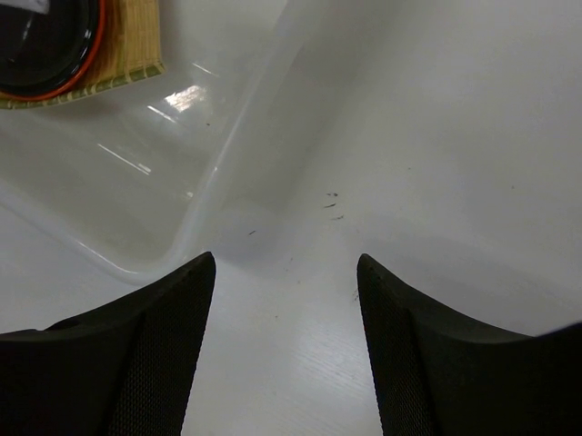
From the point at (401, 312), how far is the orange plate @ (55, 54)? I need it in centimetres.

36.2 cm or so.

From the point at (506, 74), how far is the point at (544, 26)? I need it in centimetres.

4.6 cm or so.

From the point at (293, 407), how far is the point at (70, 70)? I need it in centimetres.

38.1 cm or so.

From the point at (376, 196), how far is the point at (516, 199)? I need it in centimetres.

12.3 cm or so.

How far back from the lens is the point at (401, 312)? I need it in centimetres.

8.5 cm from the camera.

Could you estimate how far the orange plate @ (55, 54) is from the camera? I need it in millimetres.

Around 306 mm.

